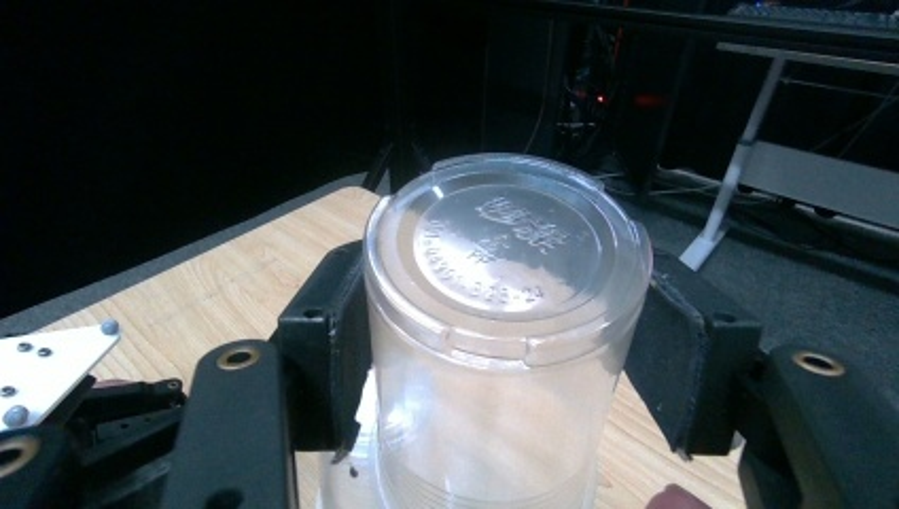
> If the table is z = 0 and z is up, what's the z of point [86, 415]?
136 millimeters
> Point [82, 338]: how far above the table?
189 millimeters
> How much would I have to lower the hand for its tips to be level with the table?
261 millimeters
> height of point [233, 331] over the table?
0 millimeters
